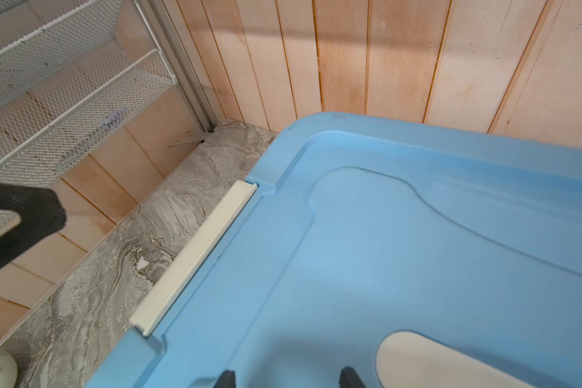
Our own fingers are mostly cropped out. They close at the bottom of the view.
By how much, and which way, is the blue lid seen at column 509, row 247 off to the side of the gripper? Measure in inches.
4 inches to the right.
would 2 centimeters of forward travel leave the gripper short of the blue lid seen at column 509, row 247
Yes.
